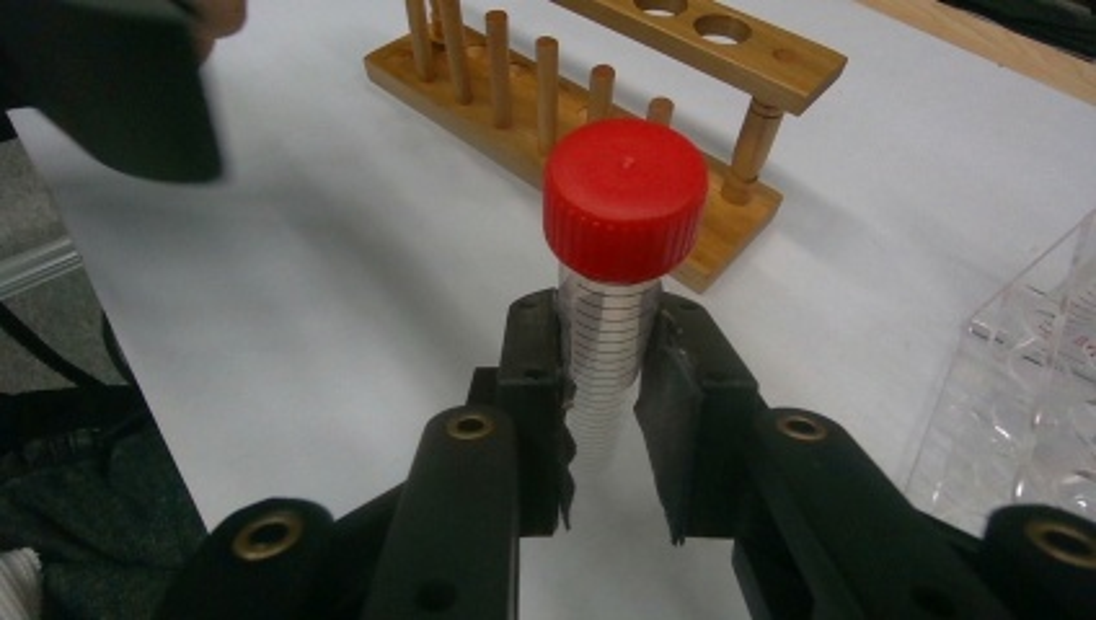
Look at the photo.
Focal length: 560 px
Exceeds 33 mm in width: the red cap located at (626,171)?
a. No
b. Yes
a

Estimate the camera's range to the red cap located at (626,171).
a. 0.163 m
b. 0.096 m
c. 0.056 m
c

